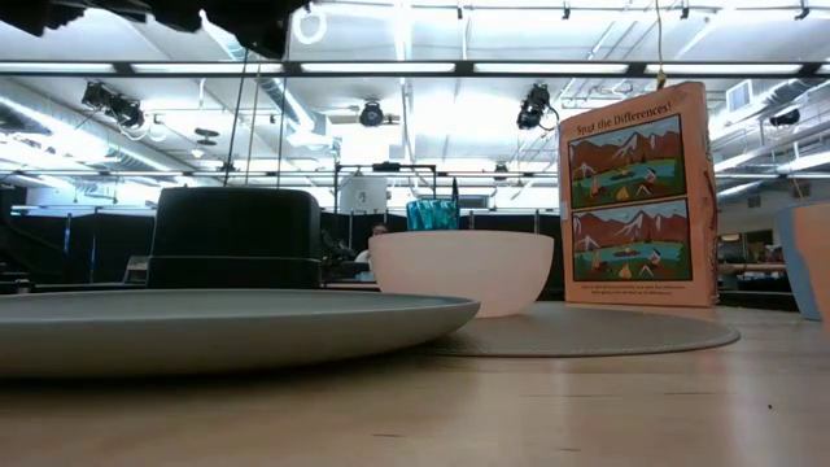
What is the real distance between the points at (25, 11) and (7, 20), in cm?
1.2
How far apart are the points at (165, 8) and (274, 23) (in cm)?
8.9
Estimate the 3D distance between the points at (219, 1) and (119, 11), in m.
0.06
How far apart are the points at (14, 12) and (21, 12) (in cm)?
0.4
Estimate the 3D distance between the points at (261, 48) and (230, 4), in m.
0.04
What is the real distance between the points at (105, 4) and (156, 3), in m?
0.04
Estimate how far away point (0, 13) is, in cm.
25.4
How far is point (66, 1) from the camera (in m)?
0.26
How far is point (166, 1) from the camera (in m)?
0.24
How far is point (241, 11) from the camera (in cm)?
24.7
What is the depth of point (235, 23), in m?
0.25
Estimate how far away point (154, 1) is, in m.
0.23
